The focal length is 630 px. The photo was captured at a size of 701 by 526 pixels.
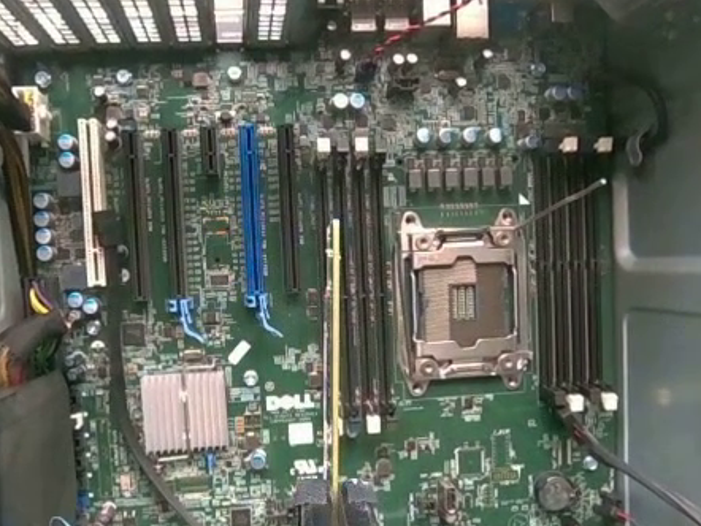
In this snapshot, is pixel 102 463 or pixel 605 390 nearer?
pixel 102 463

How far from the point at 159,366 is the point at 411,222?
159 millimetres

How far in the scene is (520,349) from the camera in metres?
0.360

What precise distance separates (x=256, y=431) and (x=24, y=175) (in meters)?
0.180

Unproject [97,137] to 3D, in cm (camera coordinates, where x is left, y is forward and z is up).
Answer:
(12.9, 31.3, 6.5)

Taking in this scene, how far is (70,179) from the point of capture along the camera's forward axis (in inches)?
12.51

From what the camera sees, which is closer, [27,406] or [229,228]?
[27,406]

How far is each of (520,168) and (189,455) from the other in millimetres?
244

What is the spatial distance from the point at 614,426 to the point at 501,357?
0.083 metres

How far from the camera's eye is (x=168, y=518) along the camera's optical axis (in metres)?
0.329

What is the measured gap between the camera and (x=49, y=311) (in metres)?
0.271

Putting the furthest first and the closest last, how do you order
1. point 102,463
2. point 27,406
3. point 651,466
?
point 651,466 → point 102,463 → point 27,406

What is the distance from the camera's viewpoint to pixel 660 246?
341 mm

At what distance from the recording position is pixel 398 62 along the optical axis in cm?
34.2

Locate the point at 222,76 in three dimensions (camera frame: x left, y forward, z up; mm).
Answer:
(69, 336, 100)

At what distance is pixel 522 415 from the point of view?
0.364 metres

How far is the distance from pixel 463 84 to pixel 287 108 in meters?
0.099

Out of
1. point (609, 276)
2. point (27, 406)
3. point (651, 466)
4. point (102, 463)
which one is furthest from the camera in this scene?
point (609, 276)

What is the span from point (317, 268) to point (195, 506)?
147 millimetres

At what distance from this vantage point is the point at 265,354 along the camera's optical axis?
33.9cm

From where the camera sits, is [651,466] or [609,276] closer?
[651,466]

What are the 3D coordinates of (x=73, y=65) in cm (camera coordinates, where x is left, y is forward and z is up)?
(14.5, 32.2, 10.4)

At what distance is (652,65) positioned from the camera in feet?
1.113
